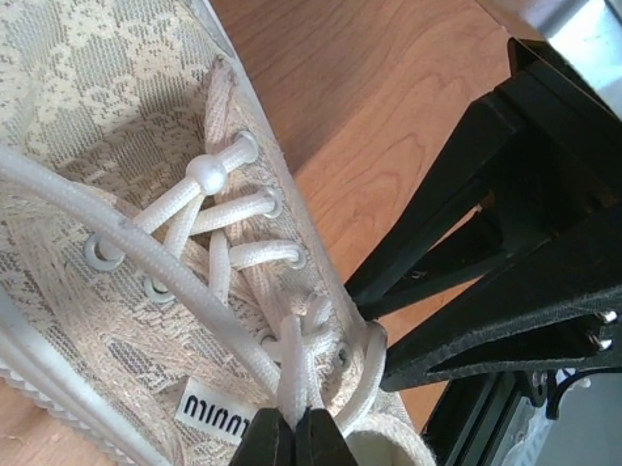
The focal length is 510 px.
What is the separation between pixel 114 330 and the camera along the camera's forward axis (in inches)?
4.48

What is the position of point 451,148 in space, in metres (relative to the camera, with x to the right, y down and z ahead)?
(0.040, -0.024, 0.151)

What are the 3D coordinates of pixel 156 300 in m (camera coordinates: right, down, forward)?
(-0.037, 0.016, 0.121)

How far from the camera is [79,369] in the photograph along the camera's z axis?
0.11 metres

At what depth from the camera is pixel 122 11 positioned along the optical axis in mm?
116

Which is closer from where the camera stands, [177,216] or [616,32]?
[616,32]

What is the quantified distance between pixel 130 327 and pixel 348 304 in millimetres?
64

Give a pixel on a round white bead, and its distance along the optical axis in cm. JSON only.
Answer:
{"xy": [206, 173], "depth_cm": 12.1}

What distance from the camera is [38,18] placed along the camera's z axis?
0.10 m

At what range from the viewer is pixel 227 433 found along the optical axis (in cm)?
12.6

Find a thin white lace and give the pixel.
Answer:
[293, 358]

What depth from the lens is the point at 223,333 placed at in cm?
9.9

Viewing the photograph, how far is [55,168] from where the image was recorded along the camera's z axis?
12.0cm

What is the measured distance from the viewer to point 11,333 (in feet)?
0.34

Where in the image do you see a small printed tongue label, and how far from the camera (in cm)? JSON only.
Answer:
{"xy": [220, 419], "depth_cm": 12.5}

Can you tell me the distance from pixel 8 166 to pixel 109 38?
43 millimetres

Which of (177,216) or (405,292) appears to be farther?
(405,292)

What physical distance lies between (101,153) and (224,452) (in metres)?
0.08

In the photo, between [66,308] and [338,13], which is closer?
[66,308]

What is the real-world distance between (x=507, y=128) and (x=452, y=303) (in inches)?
1.93
